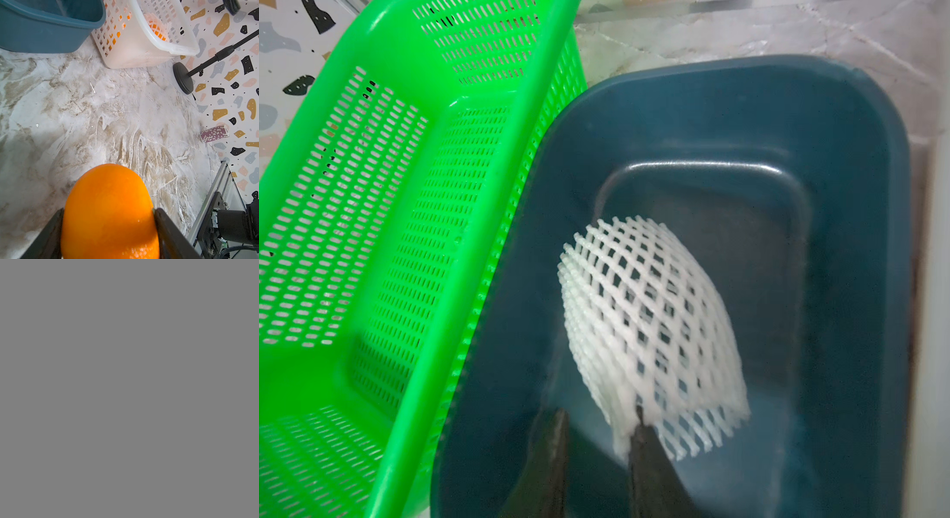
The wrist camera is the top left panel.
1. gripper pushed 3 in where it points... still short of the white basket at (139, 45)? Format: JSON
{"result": true}
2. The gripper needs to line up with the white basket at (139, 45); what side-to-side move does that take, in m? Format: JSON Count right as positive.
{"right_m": 0.042}
